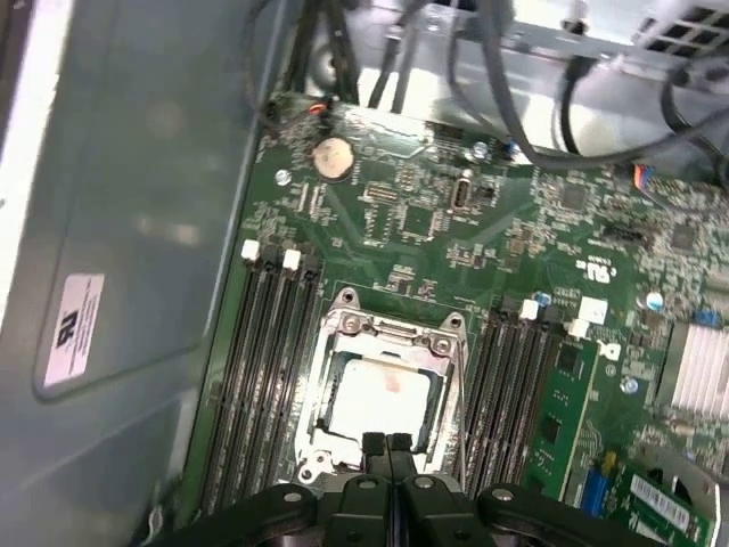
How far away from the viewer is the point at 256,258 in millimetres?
216

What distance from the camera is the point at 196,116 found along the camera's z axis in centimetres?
16.3

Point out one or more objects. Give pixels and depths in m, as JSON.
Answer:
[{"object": "silver cpu cover", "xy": [395, 333], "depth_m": 0.223}, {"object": "pale beige-silver cpu", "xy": [382, 393], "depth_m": 0.222}]

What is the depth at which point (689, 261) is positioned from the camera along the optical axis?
22.5 centimetres

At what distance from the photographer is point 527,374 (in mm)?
224

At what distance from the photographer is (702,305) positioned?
22.5cm

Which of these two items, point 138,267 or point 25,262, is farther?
point 138,267

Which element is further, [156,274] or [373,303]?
[373,303]

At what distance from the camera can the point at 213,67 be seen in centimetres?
16.7

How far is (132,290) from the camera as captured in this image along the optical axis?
0.15 metres

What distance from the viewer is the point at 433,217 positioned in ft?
0.75

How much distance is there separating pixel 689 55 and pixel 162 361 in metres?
0.29

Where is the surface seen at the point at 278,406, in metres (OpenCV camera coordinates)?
(-0.042, 0.064, 0.228)

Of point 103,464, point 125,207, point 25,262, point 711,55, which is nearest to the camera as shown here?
point 25,262

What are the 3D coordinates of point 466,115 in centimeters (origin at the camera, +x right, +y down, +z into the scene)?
(5.6, -8.7, 24.1)

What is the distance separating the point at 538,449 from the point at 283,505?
0.15 metres

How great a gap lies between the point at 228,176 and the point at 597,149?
7.53 inches
